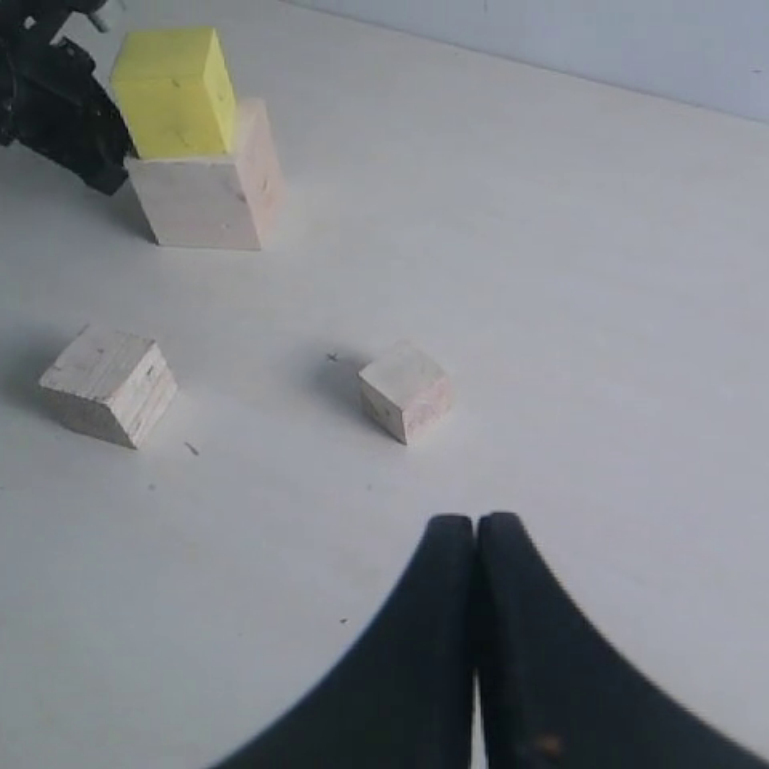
1. Distance of the yellow cube seen at column 170, row 76 from the lens in centimetres?
50.0 centimetres
2. Width of the small wooden cube seen at column 109, row 388 please. Report lengths in centimetres.
6.7 centimetres
